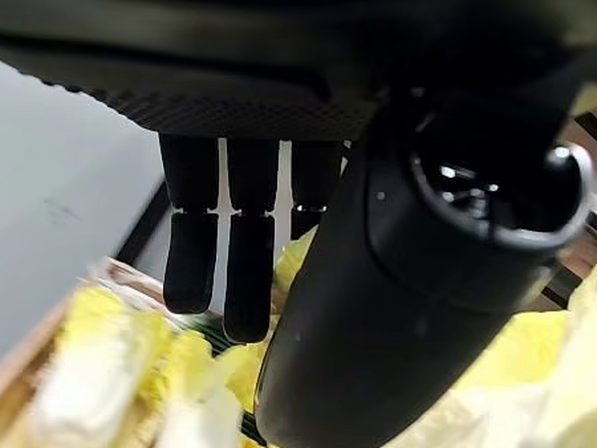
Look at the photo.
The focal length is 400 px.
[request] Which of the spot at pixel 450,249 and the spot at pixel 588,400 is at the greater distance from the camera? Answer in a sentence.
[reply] The spot at pixel 588,400 lies farther out.
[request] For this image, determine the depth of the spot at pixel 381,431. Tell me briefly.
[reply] Estimated at 2.9 in.
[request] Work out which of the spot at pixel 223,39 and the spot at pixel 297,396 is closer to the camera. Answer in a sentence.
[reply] The nearer one is the spot at pixel 223,39.
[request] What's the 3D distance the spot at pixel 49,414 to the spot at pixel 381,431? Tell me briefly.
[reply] Looks like 12.9 in.
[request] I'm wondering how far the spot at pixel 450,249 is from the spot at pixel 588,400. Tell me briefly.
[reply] Roughly 3.3 in in a straight line.
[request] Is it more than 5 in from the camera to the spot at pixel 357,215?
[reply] Nope
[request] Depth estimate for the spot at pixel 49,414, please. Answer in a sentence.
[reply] Its depth is about 11.9 in.
